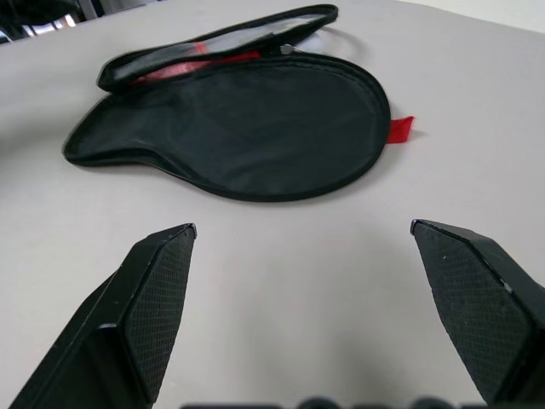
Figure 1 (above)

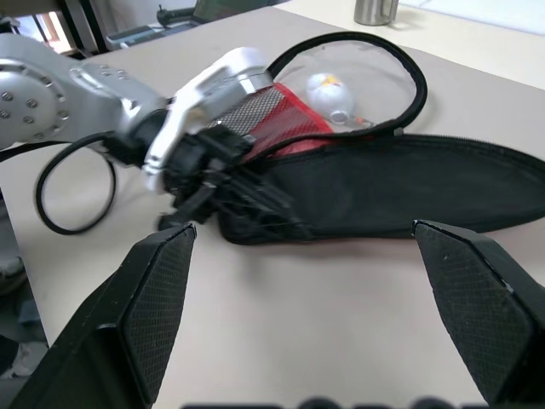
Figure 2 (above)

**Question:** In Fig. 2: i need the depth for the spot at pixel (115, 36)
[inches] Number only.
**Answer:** 38.2

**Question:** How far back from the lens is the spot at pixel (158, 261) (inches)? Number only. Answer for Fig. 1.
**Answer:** 2.9

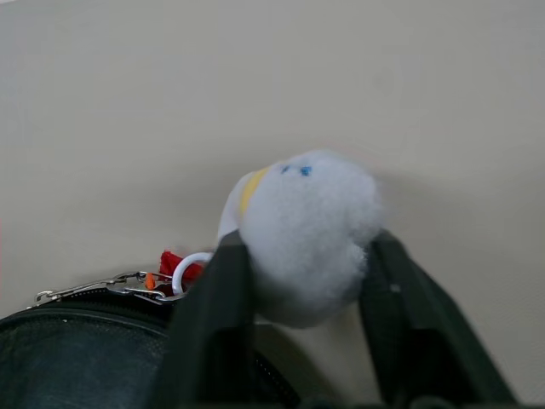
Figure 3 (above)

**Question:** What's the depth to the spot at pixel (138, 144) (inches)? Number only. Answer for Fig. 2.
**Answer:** 9.6

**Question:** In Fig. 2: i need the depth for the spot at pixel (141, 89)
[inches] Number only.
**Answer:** 9.9

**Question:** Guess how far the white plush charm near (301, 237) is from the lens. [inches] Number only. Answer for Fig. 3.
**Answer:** 2.9

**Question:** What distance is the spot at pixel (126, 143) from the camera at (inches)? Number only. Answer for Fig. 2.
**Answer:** 9.5

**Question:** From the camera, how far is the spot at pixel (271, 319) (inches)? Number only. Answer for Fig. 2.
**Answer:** 8.9

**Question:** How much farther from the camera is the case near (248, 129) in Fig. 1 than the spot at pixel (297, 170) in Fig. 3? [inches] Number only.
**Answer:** 7.9

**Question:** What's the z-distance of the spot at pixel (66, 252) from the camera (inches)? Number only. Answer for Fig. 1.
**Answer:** 8.6

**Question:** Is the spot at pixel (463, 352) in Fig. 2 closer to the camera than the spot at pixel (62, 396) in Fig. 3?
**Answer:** yes

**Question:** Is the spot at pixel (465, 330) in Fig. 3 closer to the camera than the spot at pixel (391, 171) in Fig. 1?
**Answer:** yes

